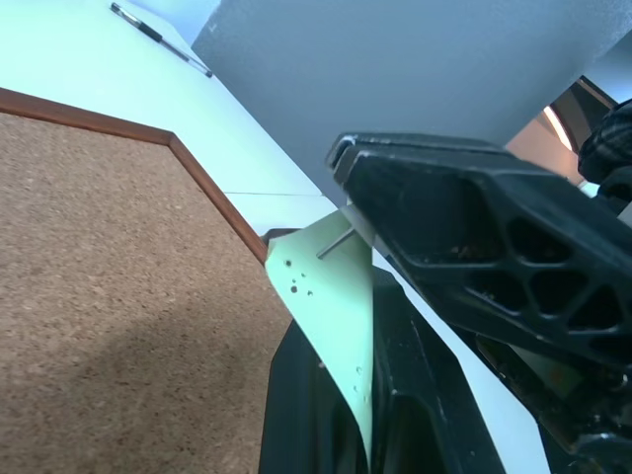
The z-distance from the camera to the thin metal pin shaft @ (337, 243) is 6.9 cm.
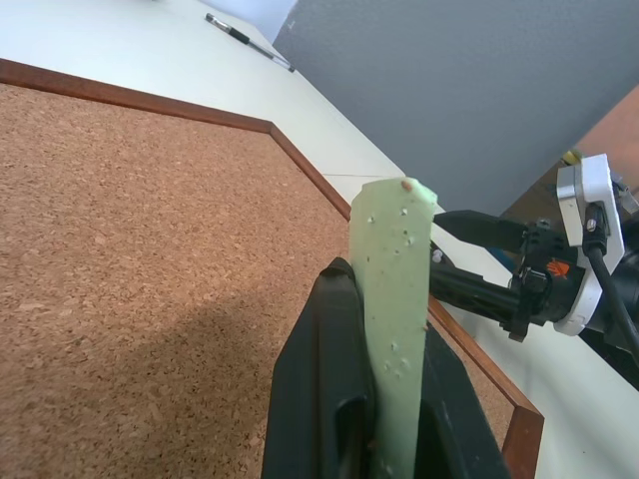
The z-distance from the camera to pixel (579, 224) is 21.7 cm.
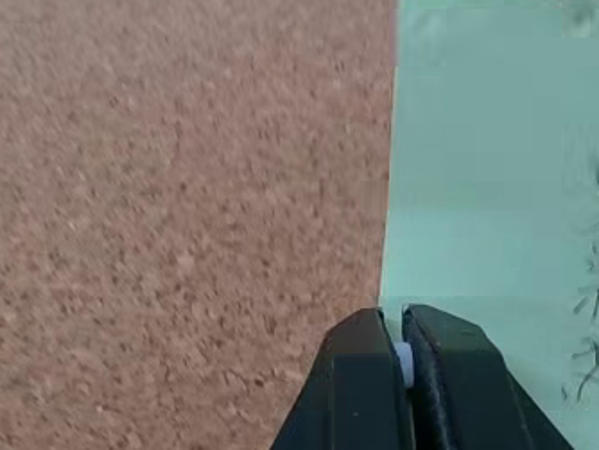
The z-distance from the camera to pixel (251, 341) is 11.9 cm.
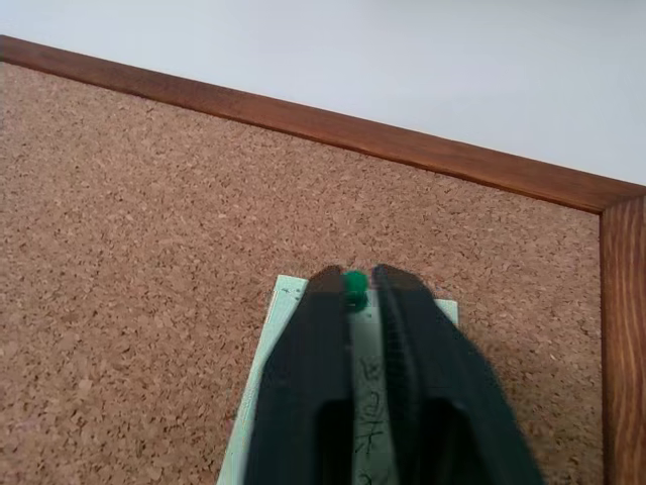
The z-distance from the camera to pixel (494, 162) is 14.4 cm.
